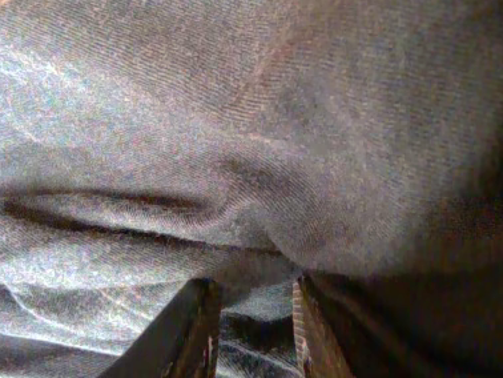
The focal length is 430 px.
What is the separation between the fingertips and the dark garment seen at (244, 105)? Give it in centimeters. 4.3cm
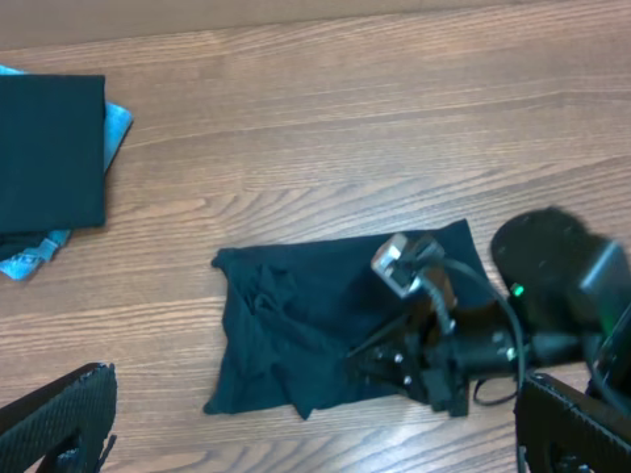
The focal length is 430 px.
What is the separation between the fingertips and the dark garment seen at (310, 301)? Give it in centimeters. 39.0cm
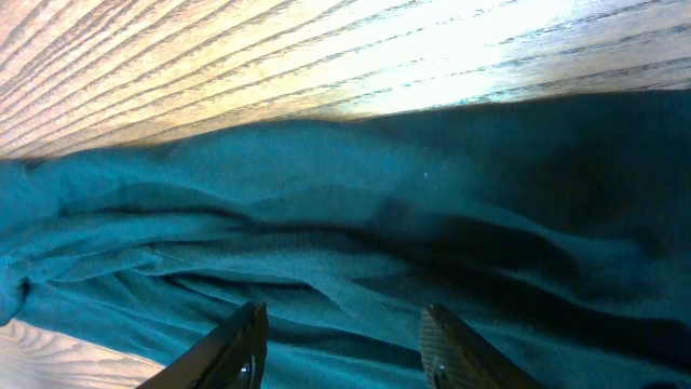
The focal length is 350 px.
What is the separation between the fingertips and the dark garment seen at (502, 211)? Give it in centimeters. 7.1cm
